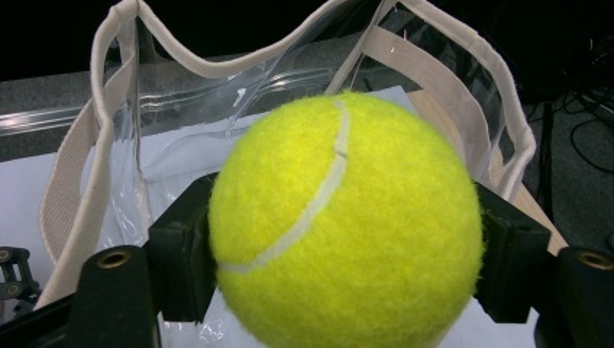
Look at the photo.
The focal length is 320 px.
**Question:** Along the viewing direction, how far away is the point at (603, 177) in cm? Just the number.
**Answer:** 120.5

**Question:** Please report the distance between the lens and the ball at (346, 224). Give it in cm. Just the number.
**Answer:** 5.5

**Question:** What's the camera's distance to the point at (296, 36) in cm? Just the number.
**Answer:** 19.4

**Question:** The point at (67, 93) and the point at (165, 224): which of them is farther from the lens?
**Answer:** point at (67, 93)

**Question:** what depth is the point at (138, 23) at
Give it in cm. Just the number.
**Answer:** 18.2

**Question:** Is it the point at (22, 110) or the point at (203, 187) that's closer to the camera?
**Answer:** point at (203, 187)

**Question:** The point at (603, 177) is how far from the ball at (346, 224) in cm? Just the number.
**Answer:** 161.7

